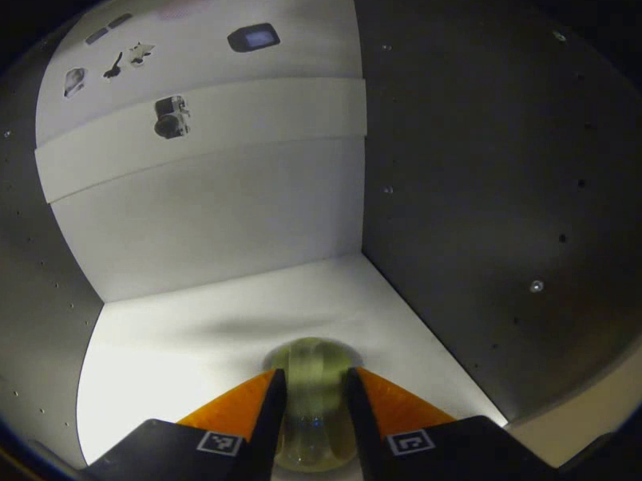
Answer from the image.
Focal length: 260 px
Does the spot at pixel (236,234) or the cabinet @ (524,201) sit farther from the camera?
The spot at pixel (236,234).
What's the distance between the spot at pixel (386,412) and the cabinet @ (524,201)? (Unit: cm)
13 centimeters.
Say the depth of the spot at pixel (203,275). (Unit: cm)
28 centimeters.
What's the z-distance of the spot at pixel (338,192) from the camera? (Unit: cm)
28 centimeters.
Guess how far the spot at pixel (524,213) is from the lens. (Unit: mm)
99 millimeters.
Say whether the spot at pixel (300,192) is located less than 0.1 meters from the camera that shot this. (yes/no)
No.
